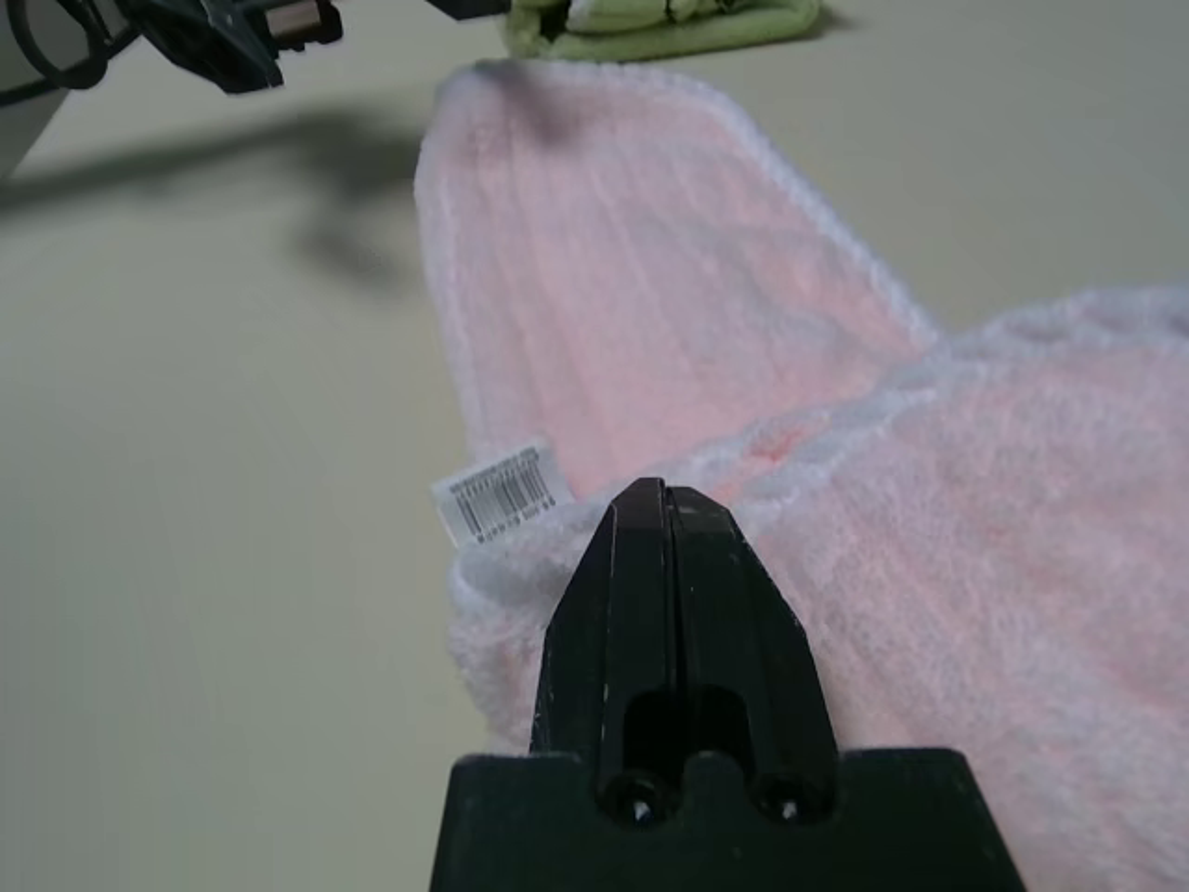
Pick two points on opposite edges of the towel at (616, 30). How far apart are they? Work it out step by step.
Actual size ≈ 15.7 cm
Edges: (502, 30), (809, 30)
Size in the image = 809 − 502 = 307 px
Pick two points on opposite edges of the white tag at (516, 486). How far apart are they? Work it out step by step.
Actual size ≈ 2.5 cm
Edges: (442, 521), (559, 467)
Size in the image = √((559 − 442)² + (521 − 467)²) = 129 px
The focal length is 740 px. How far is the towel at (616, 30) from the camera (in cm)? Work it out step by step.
Depth = focal length × actual size ÷ size in the image = 740 × 15.7 ÷ 307 = 37.8 cm
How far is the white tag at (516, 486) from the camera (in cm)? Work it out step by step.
Depth = focal length × actual size ÷ size in the image = 740 × 2.5 ÷ 129 = 14.3 cm
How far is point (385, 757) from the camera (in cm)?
12.4
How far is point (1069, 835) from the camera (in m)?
0.09
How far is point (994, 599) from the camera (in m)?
0.12
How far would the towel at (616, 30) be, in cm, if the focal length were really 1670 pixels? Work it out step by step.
Depth = focal length × actual size ÷ size in the image = 1670 × 15.7 ÷ 307 = 85.4 cm
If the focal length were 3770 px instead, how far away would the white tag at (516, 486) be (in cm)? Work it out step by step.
Depth = focal length × actual size ÷ size in the image = 3770 × 2.5 ÷ 129 = 73.1 cm
